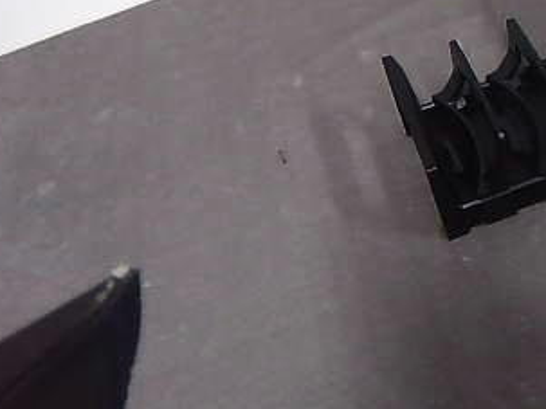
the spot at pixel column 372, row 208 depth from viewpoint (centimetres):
62.0
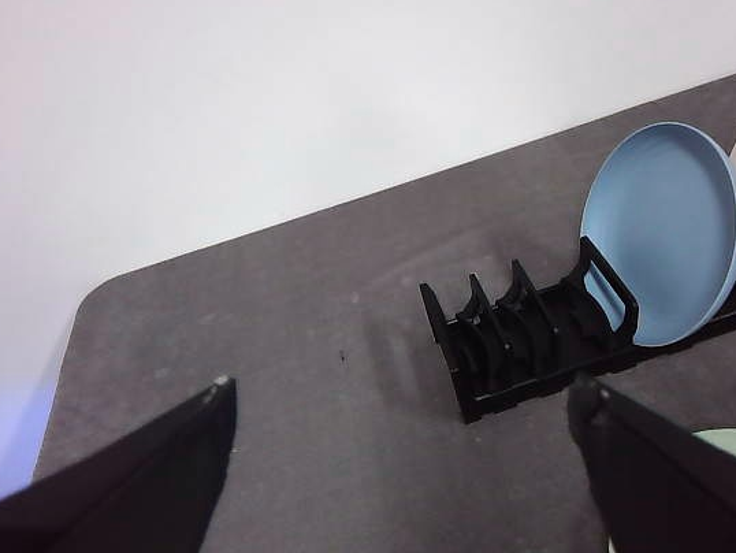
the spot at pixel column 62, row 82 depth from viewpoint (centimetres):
74.8
